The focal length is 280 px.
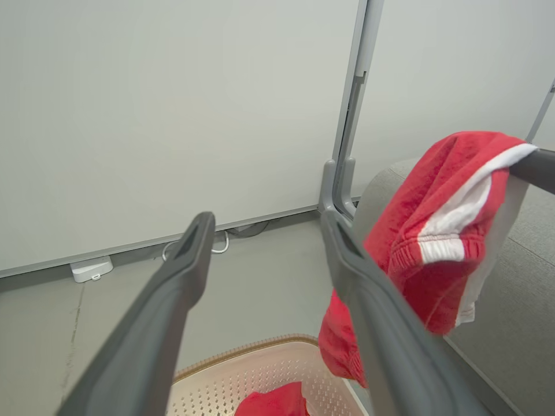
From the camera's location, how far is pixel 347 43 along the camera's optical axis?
71.6 centimetres

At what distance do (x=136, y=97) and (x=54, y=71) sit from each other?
0.480 feet

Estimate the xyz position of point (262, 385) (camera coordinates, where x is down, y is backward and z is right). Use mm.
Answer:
(303, -484, -25)

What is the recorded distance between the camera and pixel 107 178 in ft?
2.08

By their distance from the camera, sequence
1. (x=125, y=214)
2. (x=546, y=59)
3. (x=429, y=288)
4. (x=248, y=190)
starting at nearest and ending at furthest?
(x=429, y=288) → (x=125, y=214) → (x=248, y=190) → (x=546, y=59)

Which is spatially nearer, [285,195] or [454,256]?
[454,256]

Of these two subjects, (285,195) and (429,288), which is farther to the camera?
(285,195)

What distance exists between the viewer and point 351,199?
103.4 cm

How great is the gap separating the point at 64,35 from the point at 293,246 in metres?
0.75

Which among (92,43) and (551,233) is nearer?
(551,233)

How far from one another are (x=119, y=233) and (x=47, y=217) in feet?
0.51

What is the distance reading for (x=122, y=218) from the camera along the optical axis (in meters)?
0.70

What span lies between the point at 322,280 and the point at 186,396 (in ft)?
1.50

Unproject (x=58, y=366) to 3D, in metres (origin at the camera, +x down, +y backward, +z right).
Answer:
(0.315, -0.544, -0.435)

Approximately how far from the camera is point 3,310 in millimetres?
633

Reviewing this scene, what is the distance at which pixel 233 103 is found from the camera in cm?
67.3

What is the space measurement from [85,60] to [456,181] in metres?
0.64

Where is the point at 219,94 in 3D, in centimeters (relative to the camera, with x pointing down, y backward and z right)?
(-26.6, -64.7, -13.5)

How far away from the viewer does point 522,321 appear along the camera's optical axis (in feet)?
1.25

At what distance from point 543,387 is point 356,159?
28.18 inches

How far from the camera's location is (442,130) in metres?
1.04

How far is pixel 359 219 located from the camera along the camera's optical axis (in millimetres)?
699

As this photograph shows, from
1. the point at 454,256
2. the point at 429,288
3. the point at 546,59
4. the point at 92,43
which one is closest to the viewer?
the point at 454,256
